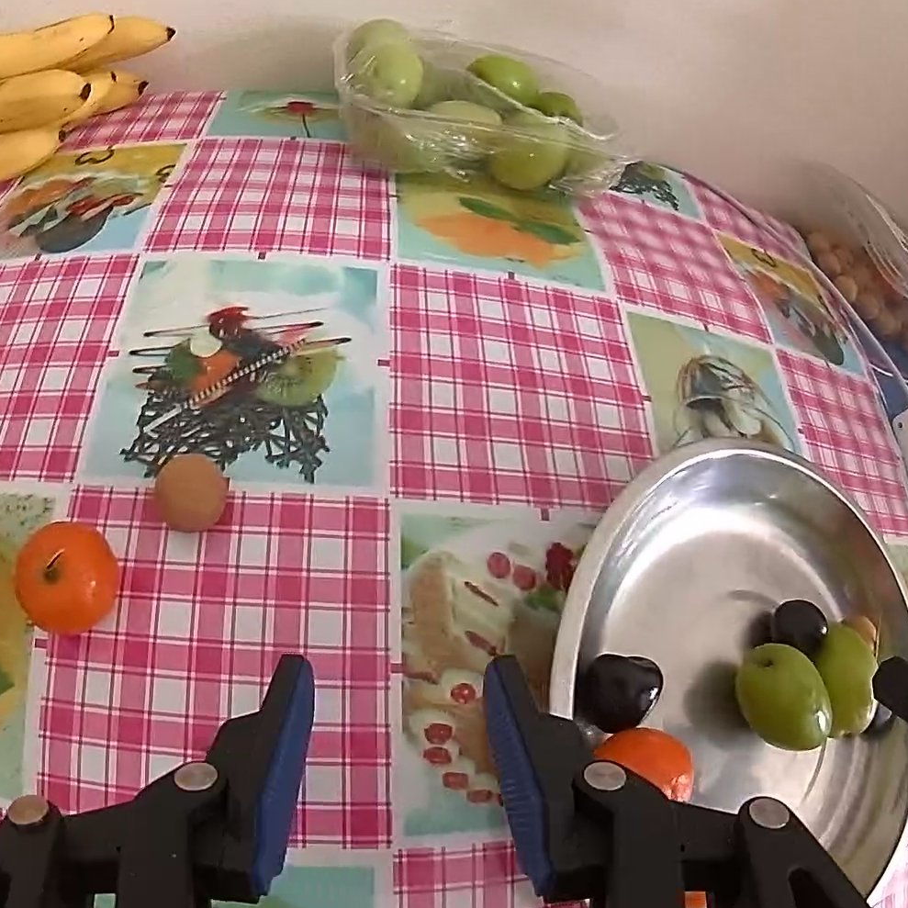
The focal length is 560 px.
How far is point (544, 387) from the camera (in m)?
0.242
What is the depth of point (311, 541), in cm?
20.1
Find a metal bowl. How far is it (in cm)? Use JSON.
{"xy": [725, 532], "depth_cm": 22.9}
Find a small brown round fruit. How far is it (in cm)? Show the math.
Pixel: (190, 490)
Edge pixels: (182, 531), (197, 453)
Size in the image = √((197 − 182)² + (531 − 453)²) = 79 px
True size ≈ 2.7 cm
Depth = focal length × true size / size in the image = 560 × 2.7 / 79 = 19.1 cm
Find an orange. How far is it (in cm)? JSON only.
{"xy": [67, 574], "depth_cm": 15.4}
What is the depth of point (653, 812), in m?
0.067
